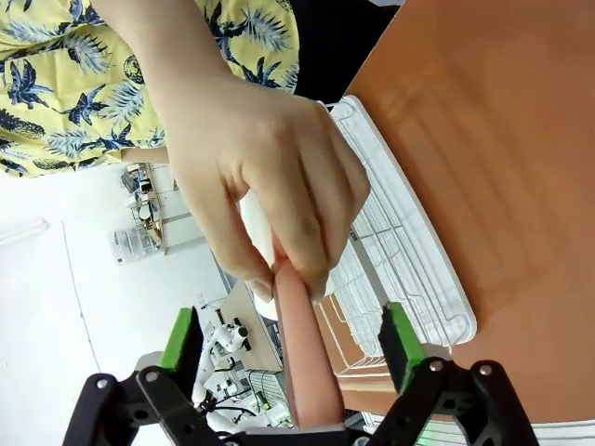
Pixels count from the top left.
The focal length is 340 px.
[request] is the spot at pixel (99,241) behind the spot at pixel (544,71) depth-wise
[reply] yes
[request] what is distance of the spot at pixel (144,314) to the camera
Answer in centimeters. Write numbers in words.
[reply] four hundred twenty centimetres
[request] Could you estimate how far the spot at pixel (442,21) is from the camera? Answer in centimeters. Write numbers in words.
[reply] thirty-three centimetres
[request] how far between the spot at pixel (512,27) and the spot at pixel (144,314)
Answer in centimeters. Write numbers in words.
[reply] four hundred seventy-eight centimetres
[request] Any idea how far the spot at pixel (350,128) is from the spot at pixel (442,21)? Answer in centimeters. Write numbers in words.
[reply] twenty-three centimetres
[request] Depth of the spot at pixel (350,128) minus depth of the spot at pixel (512,27)? Answer in centimeters. Write numbers in words.
[reply] twenty-six centimetres
[request] Let me know the depth of the spot at pixel (95,370). Answer in centimeters. Write numbers in words.
[reply] three hundred sixty-five centimetres
[request] What is the distance between the spot at pixel (99,241) and the spot at pixel (544,71), measured point to point? Answer in centimeters. Write numbers in words.
[reply] five hundred ten centimetres
